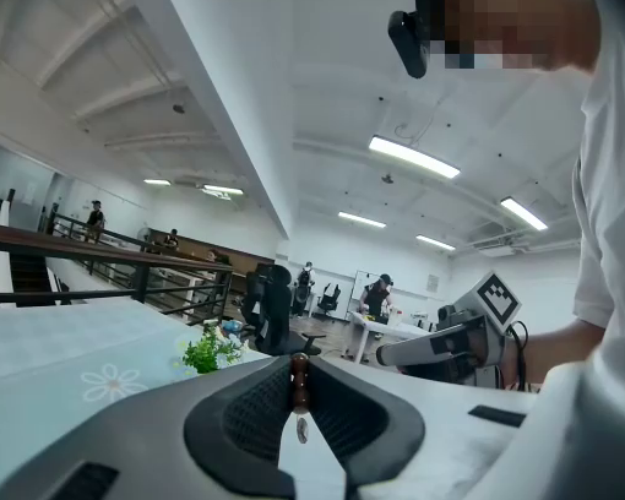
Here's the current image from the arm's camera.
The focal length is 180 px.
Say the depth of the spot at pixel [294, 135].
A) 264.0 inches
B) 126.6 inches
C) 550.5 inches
B
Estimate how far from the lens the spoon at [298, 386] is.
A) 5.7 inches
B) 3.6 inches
B
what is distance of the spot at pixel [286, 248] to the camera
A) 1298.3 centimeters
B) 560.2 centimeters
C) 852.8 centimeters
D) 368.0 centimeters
B
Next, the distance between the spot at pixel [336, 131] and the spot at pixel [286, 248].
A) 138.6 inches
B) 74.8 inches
A
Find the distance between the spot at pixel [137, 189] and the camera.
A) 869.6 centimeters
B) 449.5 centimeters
B
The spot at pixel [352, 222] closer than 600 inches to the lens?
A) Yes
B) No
A
